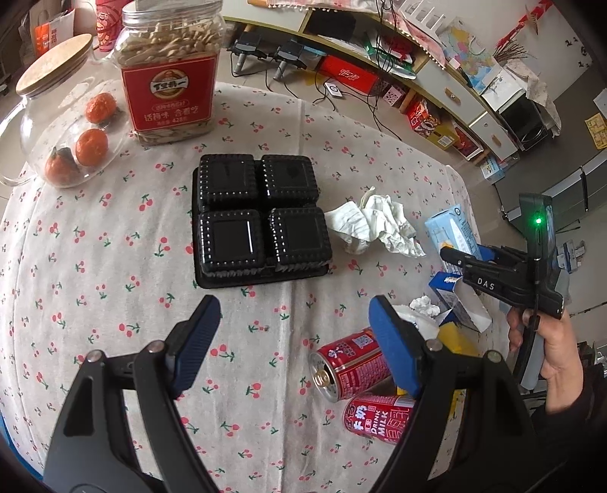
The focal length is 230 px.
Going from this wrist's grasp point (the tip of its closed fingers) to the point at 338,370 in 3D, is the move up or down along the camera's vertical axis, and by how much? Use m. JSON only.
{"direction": "down", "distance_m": 0.060}

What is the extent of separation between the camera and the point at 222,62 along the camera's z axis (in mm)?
736

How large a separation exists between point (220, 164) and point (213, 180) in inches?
0.68

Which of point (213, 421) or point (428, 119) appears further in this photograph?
point (428, 119)

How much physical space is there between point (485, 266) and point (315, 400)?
0.680 ft

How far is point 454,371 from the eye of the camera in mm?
55

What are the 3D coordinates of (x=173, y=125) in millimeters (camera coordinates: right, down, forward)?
(-116, -109, 186)

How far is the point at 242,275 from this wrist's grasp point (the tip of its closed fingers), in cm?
6.7

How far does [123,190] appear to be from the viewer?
17.3 centimetres

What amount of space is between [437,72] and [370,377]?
3.918ft

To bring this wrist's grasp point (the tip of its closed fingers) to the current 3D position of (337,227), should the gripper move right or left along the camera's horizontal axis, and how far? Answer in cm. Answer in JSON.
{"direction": "right", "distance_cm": 3.7}

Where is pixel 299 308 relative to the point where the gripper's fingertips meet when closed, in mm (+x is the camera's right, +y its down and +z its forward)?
(5, 25, 64)

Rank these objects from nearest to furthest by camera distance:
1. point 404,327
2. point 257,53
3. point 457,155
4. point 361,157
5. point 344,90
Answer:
point 404,327
point 361,157
point 257,53
point 344,90
point 457,155

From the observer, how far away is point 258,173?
0.193 meters

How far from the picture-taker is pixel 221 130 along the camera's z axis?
8.98 inches

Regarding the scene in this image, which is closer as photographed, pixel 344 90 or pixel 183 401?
pixel 183 401

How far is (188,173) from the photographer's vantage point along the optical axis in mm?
200

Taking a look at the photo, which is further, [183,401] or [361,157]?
[361,157]

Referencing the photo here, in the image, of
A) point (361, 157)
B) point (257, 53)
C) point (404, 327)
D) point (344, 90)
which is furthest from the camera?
point (344, 90)

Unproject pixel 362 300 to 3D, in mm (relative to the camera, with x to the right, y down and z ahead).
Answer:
(69, 62, 222)

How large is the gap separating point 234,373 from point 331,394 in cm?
7.9

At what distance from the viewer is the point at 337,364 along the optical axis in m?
0.149

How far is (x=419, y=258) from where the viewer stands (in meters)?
0.266

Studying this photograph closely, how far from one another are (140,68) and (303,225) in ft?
0.606

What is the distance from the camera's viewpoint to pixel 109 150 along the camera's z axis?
177mm

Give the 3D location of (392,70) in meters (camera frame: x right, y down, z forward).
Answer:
(0.427, -0.724, 0.748)

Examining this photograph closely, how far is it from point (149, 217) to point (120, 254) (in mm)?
42
